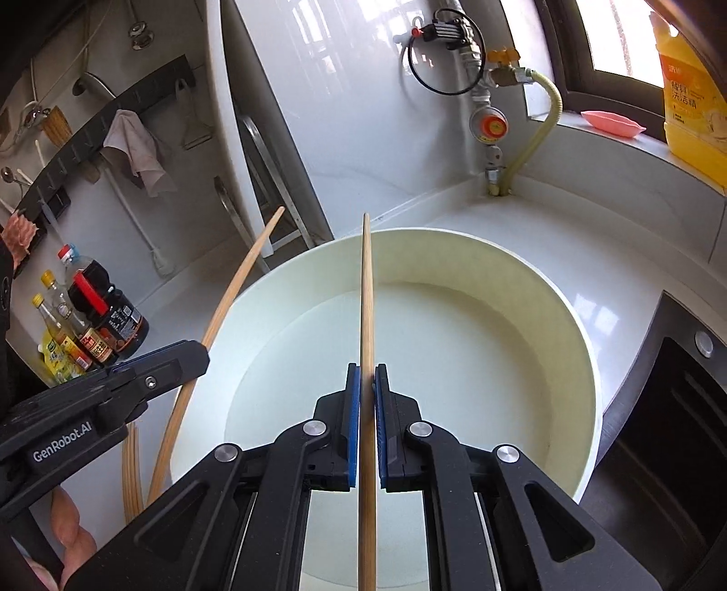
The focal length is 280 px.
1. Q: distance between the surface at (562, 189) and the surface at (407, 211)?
9.6 in.
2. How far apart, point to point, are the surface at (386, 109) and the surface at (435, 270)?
8.7 in.
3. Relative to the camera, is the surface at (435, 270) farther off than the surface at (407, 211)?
No.
